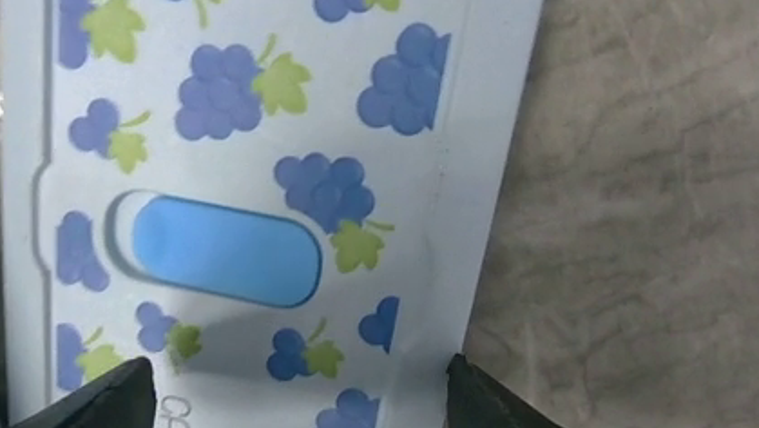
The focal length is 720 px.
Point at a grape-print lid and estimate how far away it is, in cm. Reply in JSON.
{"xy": [265, 57], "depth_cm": 13.3}
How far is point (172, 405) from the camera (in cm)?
16.3
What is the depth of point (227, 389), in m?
0.159
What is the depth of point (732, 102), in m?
0.128
